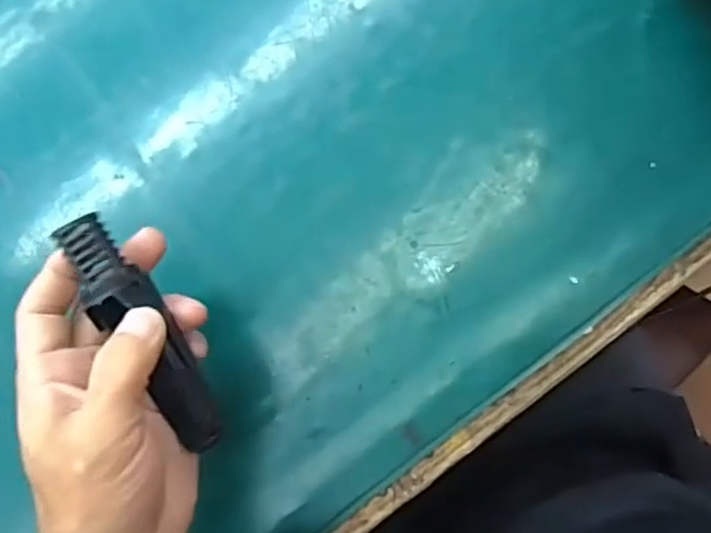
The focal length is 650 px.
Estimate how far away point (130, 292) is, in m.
0.297
